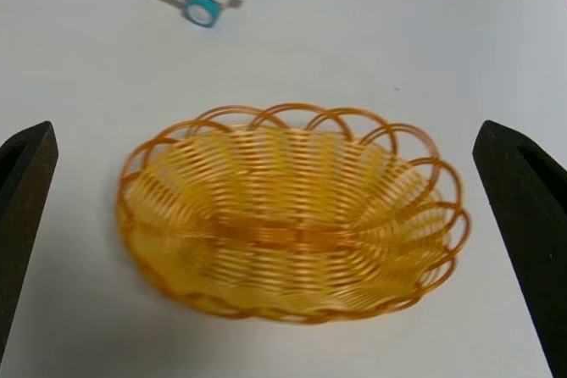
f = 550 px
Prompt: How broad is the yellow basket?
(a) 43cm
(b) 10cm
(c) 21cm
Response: c

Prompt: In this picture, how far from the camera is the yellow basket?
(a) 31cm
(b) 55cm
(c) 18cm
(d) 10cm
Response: a

